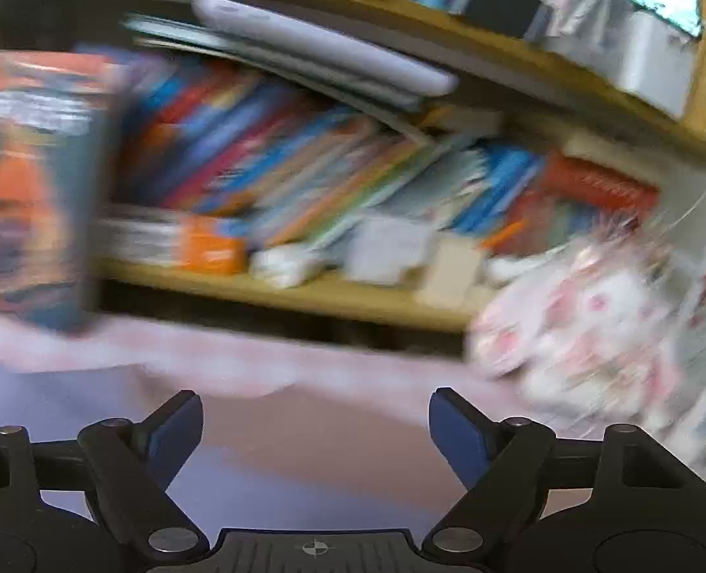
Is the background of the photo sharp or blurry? blurry
Quick one: depth of point (323, 456), in inches? 12.4
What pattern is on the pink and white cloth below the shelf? checked (gingham)
How far apart, point to point, are the point near (302, 455) and point (690, 340), in inches? 23.1
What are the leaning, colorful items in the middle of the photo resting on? a wooden shelf
How far do you reckon point (160, 533) is from point (590, 355), in inches? 18.1
Depth of the point near (302, 455) from the viewer, in inches? 12.2
